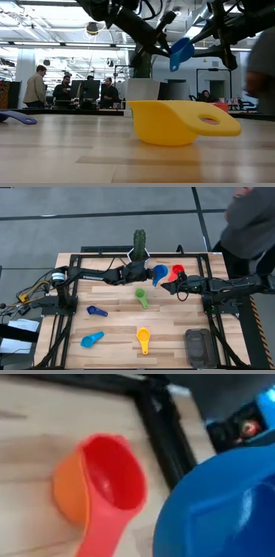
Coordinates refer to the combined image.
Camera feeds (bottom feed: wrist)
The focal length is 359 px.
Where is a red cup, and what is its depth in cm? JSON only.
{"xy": [112, 489], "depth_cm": 37.9}
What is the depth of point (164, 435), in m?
0.508
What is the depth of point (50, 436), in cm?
36.6
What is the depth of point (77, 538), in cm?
34.3
